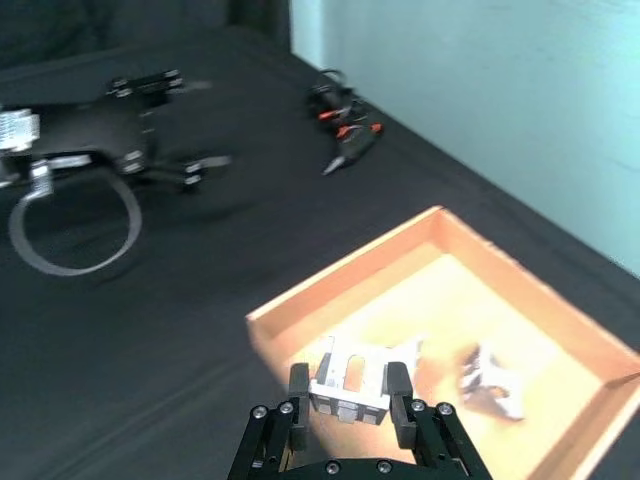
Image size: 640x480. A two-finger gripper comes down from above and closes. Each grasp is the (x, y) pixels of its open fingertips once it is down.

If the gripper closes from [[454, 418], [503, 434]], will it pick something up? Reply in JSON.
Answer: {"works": false, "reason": "slips"}

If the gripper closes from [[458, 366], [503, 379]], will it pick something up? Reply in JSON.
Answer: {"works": true}

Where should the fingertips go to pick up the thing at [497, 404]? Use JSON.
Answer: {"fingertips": [[438, 348], [526, 375]]}

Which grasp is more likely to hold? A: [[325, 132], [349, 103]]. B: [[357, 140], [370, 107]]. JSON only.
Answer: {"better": "A", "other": "slips"}

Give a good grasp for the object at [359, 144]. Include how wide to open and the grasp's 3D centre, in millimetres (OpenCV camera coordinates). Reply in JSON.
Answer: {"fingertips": [[320, 142], [390, 149]], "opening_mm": 84, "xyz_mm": [43, -114, 472]}

